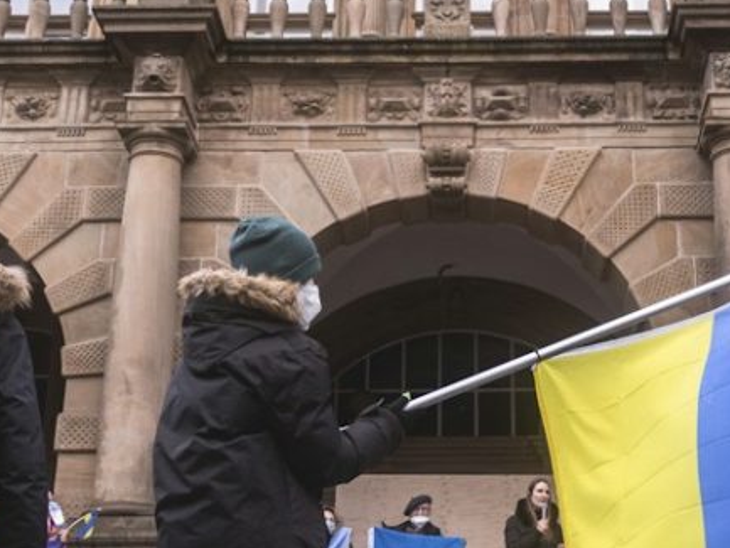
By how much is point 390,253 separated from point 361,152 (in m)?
2.89

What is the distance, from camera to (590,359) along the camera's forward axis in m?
6.26

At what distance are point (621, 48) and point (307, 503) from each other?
9.02 m

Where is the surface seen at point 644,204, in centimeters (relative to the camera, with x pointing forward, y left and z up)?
(1218, -251, 62)

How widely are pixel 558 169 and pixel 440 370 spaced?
16.9 feet

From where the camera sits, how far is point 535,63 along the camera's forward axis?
1246 cm

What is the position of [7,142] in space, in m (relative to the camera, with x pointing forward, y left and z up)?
(12.75, 3.35, 1.23)

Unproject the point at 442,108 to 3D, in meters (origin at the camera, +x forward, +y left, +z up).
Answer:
(12.45, -0.71, 1.51)

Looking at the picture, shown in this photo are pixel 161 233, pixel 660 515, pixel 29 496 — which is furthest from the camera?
pixel 161 233

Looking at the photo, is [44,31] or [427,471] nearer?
[44,31]

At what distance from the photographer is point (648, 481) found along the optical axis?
583 cm

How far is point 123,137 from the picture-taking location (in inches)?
482

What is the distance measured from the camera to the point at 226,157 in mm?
12526

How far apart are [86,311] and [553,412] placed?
22.4 feet

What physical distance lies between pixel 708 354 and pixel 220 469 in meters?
2.84

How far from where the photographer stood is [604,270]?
12.3 m

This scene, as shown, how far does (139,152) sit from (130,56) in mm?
964

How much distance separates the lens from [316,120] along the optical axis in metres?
12.6

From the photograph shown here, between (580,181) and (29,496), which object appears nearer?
(29,496)

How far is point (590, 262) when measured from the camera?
1238cm

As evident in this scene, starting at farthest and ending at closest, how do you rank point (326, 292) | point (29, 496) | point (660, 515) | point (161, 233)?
point (326, 292) > point (161, 233) > point (660, 515) > point (29, 496)

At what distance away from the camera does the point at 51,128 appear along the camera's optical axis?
41.9ft

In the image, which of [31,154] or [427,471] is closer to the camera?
[31,154]
